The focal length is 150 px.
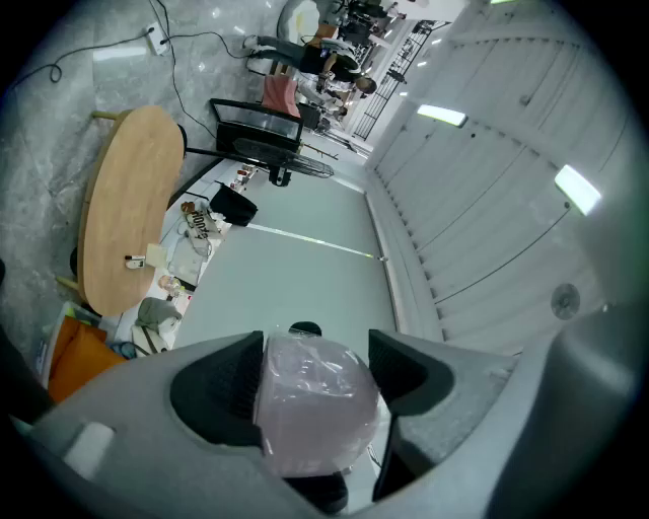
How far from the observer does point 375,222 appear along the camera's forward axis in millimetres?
2427

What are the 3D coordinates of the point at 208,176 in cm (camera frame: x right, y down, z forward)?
(-128.9, -90.7, 138.3)

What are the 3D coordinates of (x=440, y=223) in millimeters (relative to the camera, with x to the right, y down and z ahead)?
(1484, -420, 1627)

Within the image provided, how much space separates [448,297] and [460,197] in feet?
3.865

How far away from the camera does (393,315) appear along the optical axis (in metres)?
1.571

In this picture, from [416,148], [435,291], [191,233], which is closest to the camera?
[191,233]

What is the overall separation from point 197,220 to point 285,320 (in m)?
1.116

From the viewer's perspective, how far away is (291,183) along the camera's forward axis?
2270mm

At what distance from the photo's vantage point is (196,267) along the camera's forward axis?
39.06 inches

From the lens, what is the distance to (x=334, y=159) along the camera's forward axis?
3.065 metres

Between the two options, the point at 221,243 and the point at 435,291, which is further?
the point at 435,291

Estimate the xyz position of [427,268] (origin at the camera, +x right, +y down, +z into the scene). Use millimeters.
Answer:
(1325, 143, 1713)

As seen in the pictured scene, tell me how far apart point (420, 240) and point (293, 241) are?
169.4cm

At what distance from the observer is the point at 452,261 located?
1394mm

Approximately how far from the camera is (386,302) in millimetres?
1640

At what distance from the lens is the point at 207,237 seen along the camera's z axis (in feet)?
3.776

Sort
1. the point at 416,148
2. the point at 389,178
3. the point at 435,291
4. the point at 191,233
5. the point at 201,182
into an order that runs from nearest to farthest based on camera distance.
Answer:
the point at 191,233, the point at 201,182, the point at 435,291, the point at 416,148, the point at 389,178

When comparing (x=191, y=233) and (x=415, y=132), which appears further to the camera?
(x=415, y=132)

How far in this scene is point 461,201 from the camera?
1364 mm

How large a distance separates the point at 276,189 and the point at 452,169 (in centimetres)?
244.8

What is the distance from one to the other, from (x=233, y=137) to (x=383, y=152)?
10.871 ft

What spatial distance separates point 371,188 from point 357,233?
1495 millimetres
